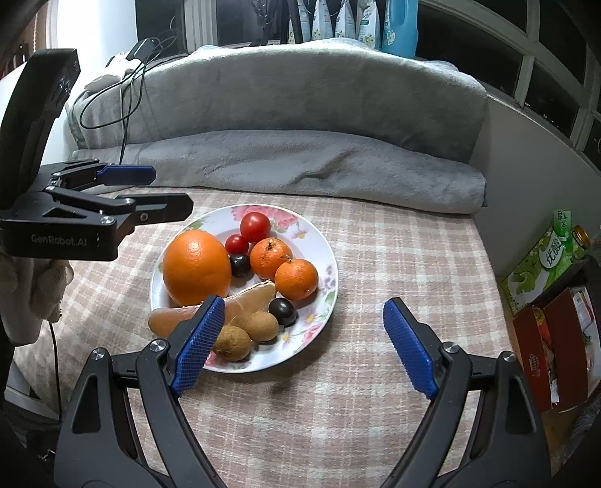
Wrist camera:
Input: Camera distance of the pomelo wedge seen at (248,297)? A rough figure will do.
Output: From the viewpoint of this photo, the pomelo wedge seen at (248,297) is 18 centimetres away.
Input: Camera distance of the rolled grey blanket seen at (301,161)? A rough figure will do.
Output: From the viewpoint of this photo, the rolled grey blanket seen at (301,161) is 30 centimetres away.
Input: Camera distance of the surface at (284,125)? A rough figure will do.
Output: From the viewpoint of this photo, the surface at (284,125) is 30 centimetres away.
